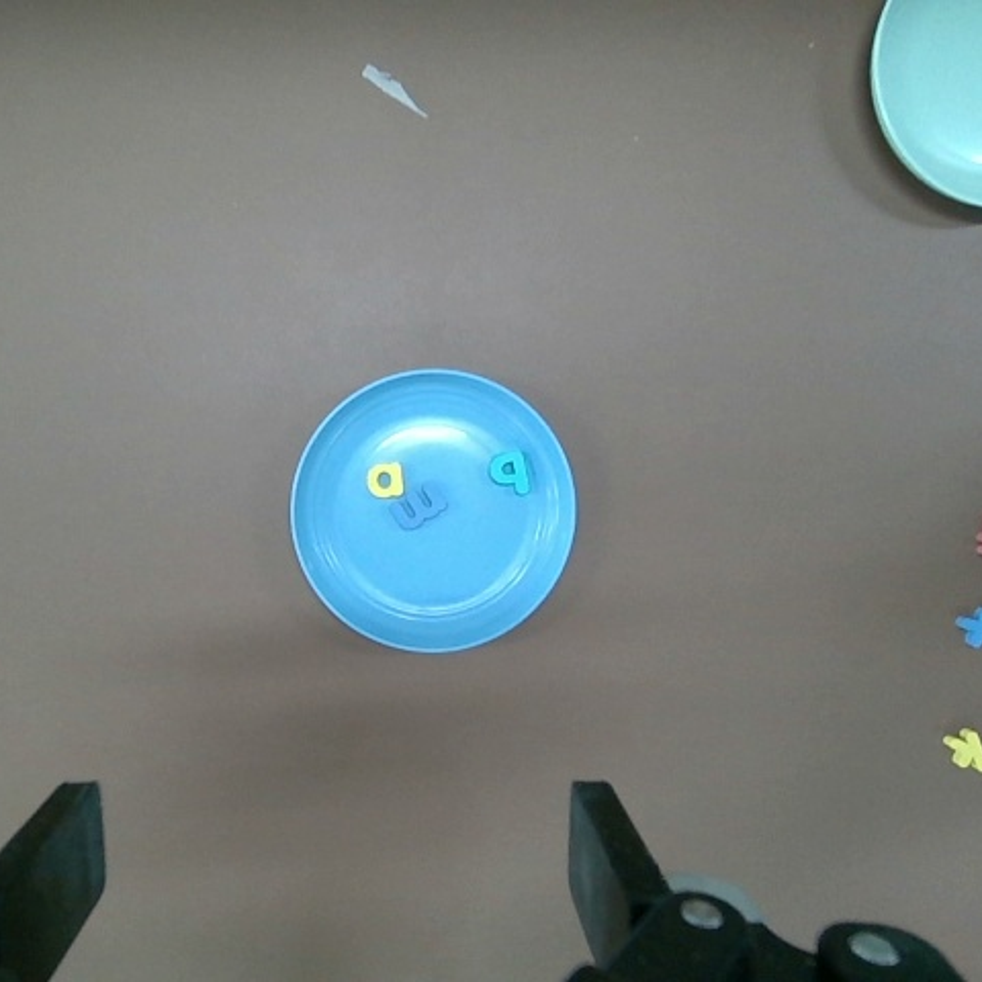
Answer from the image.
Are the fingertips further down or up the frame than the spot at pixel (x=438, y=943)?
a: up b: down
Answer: a
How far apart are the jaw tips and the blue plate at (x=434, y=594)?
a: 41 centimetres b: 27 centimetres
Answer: a
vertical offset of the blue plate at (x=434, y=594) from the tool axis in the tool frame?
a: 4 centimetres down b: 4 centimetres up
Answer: a
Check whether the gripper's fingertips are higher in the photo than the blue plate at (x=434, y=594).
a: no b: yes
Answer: a
